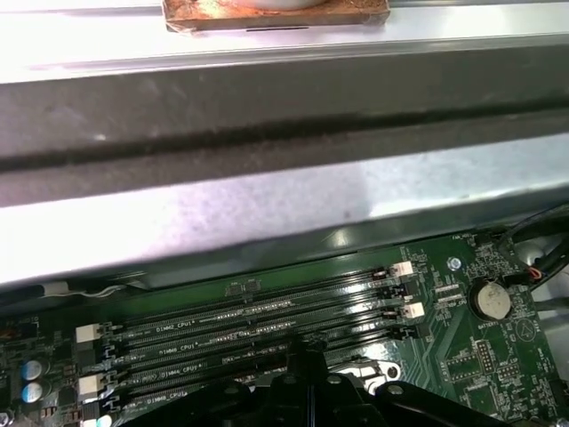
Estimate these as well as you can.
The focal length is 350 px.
1. In this picture, how far from the camera is the case wall at (267, 205)? Measure in mm. Roughly is fine. Tell me briefly.
About 35 millimeters from the camera.
2. Check whether the distance from the camera to point (353, 245) is below 400 millimeters.
Yes
3. What's the camera's distance to point (169, 326)? Measure in mm. Roughly is fine. Tell me briefly.
169 millimeters from the camera.
4. Along the optical axis, what's the offset from point (80, 285) to point (230, 303)? Measure in mm. Roughly is fine. Tell me briefly.
Just about 40 millimeters.
5. Depth of point (260, 342) from the viewer? Measure in mm. Roughly is fine. Tell me briefly.
Roughly 173 millimeters.
6. How far is the case wall at (267, 205) from point (353, 245)? Measure in mm. Roughly is fine. Answer in a sentence.
It's about 150 millimeters.
